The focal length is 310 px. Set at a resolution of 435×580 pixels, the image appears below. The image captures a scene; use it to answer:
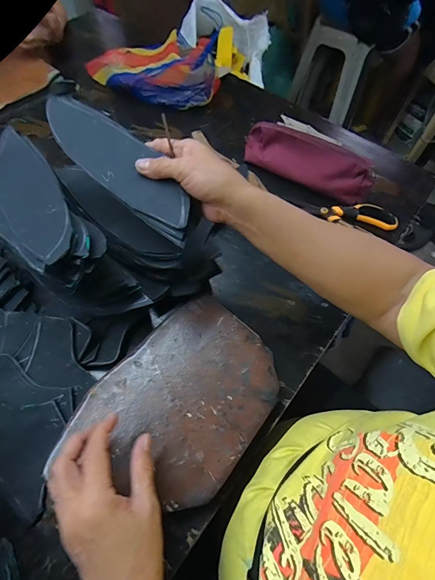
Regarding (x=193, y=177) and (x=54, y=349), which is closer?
(x=193, y=177)

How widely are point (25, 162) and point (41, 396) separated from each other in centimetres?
27.7

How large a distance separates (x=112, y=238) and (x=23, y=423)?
238 millimetres

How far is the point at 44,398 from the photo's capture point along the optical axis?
34.5 cm

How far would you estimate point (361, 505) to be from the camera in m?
0.218

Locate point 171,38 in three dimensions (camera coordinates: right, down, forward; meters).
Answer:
(-0.105, -0.568, 0.710)

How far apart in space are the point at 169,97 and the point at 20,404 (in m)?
0.637

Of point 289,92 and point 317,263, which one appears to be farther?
point 289,92

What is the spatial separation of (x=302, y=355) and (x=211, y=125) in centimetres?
50.0

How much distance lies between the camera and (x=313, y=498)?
276mm

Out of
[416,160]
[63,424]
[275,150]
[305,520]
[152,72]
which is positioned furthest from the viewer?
[416,160]

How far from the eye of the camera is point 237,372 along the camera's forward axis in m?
0.375

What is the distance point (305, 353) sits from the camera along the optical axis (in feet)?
1.345

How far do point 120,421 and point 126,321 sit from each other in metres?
0.126

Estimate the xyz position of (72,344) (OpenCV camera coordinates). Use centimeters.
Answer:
(-17.4, 6.6, 36.7)

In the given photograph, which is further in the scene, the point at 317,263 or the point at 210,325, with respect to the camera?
the point at 210,325

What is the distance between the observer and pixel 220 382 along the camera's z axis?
367mm

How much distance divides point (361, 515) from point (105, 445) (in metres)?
0.209

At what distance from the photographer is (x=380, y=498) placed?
8.29 inches

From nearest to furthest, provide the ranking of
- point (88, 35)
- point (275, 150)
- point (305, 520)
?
point (305, 520) < point (275, 150) < point (88, 35)

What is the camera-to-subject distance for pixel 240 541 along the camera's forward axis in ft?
1.042

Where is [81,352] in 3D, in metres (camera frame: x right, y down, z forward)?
(-0.166, 0.077, 0.371)

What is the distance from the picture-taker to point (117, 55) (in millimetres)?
682
